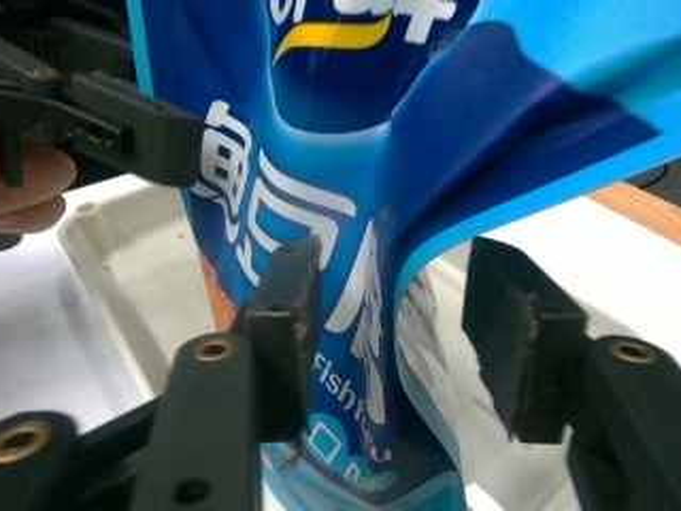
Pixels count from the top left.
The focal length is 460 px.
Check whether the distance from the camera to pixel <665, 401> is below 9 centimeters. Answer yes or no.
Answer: yes
